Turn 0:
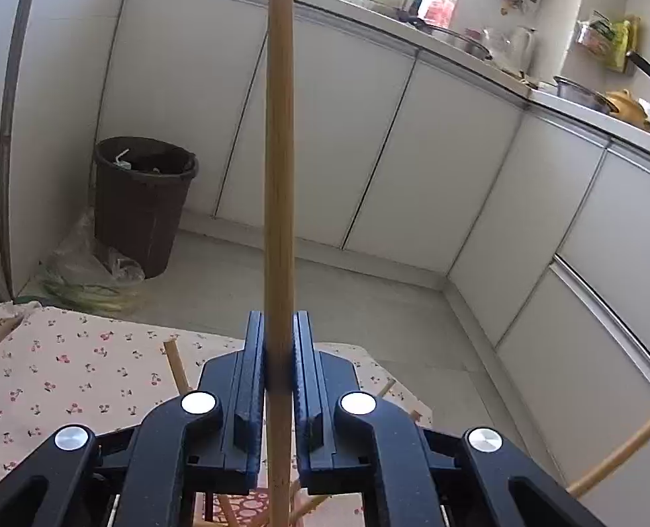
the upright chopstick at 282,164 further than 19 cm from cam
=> No.
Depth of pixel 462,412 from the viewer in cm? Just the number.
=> 95.2
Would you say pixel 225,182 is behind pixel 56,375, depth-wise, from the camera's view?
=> Yes.
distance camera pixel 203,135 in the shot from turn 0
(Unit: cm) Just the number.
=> 102.9
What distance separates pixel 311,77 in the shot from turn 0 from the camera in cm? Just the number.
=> 98.8
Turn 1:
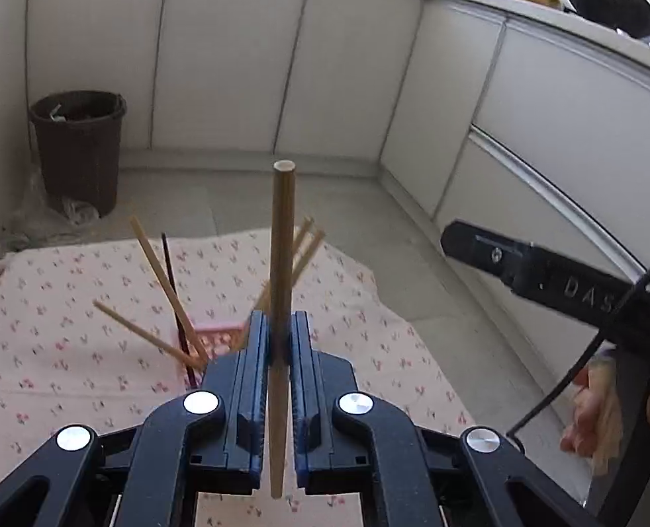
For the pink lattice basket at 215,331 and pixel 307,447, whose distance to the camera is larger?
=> pink lattice basket at 215,331
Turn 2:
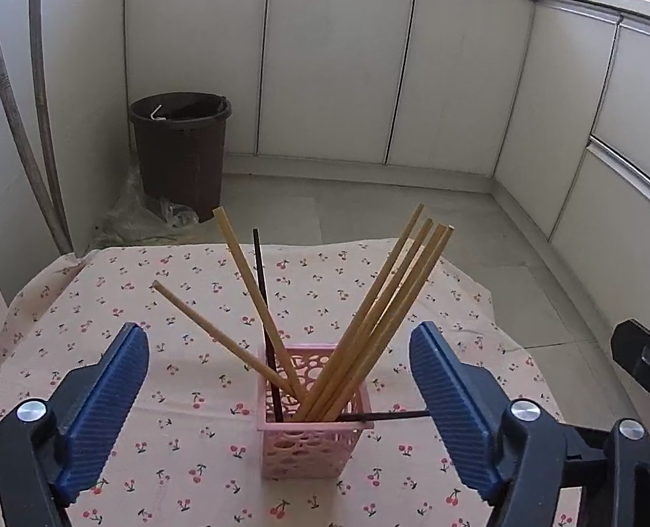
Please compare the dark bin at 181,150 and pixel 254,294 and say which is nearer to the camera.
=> pixel 254,294
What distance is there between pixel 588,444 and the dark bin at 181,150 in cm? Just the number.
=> 93.1
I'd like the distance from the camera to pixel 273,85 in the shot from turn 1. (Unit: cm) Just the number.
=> 115.1
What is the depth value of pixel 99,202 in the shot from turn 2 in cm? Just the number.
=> 90.9
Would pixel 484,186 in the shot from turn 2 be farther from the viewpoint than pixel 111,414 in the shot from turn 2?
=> Yes.
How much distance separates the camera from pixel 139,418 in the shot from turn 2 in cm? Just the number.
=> 33.0
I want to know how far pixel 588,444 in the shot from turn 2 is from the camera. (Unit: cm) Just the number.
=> 7.2
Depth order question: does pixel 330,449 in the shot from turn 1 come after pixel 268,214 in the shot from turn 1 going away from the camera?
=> No.
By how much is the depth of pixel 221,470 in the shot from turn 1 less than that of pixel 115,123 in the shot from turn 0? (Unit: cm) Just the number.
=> 90.5
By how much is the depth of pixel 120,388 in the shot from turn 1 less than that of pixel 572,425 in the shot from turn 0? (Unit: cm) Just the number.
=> 36.2
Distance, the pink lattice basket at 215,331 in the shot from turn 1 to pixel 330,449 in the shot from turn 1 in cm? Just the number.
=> 30.8
